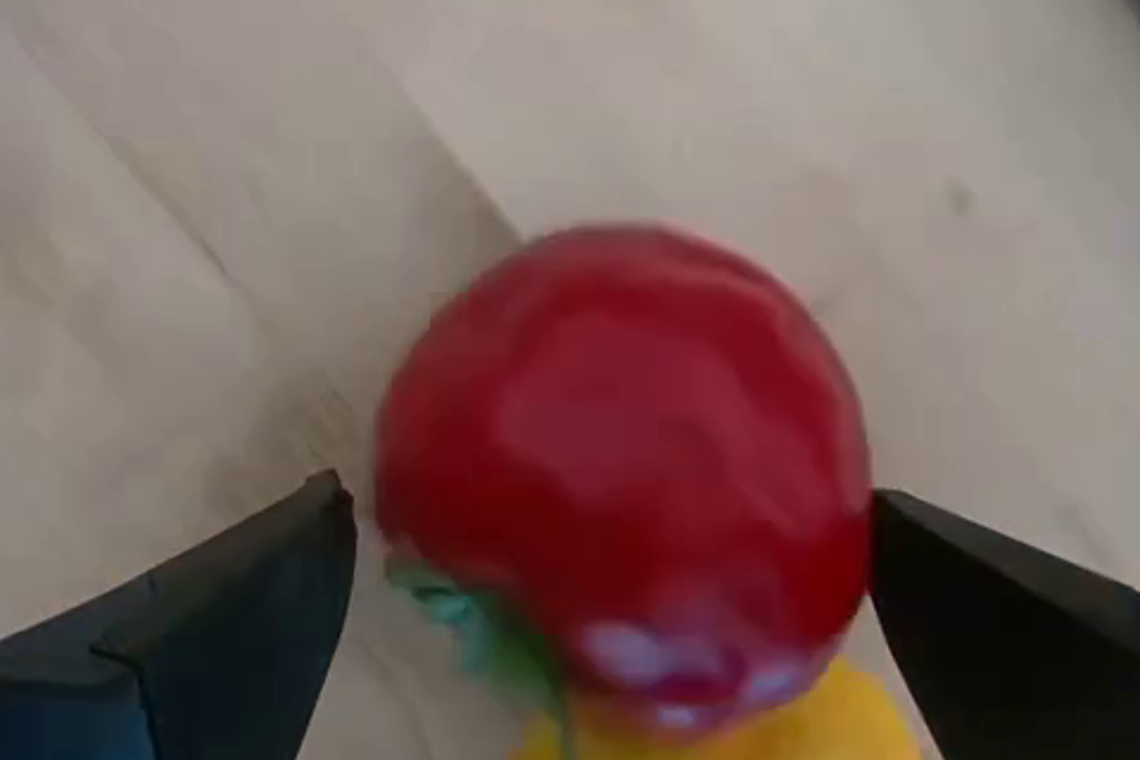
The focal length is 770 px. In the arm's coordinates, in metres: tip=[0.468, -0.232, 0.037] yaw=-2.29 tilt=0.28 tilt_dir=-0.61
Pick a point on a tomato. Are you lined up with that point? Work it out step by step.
Tomato: at (621, 473)
Spot straight below the gripper: (623, 510)
Offset right in the picture: about -0.002 m
Offset up in the picture: about 0.009 m
Picture right, in the arm's axes = (cos(yaw), sin(yaw)) = (cos(-2.29), sin(-2.29)) = (-0.659, -0.752)
Picture up, in the arm's axes = (-sin(yaw), cos(yaw)) = (0.752, -0.659)
Move = offset right * picture right + offset up * picture up = -0.002 * (-0.659, -0.752) + 0.009 * (0.752, -0.659) = (0.008, -0.004) m
Goal = tip + move = (0.468, -0.232) + (0.008, -0.004) = (0.476, -0.236) m
Length of the move = sqrt(0.008^2 + (-0.004)^2) = 0.009 m
Lined up (within 0.02 m)? 0.009 < 0.02, so yes
